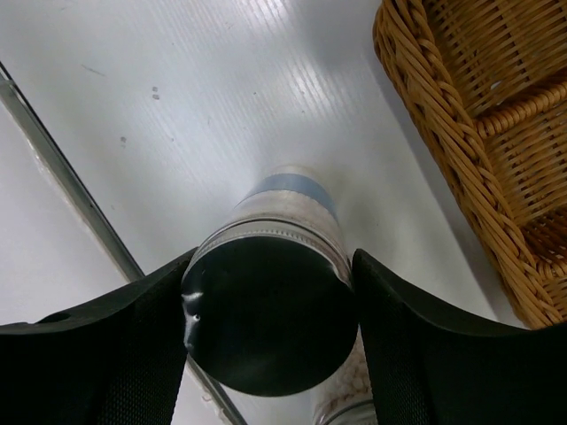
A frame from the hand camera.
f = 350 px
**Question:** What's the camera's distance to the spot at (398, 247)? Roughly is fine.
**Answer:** It's about 25 centimetres away.

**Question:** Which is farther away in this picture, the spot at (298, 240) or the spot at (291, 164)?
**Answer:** I'd go with the spot at (291, 164).

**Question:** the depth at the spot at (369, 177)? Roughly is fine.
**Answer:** It's roughly 24 centimetres from the lens.

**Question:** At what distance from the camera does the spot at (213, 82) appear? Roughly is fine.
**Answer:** Estimated at 23 centimetres.

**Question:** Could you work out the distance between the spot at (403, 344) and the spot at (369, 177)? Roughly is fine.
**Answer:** The distance is about 17 centimetres.

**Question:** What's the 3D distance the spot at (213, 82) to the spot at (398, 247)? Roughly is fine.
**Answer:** Somewhere around 17 centimetres.

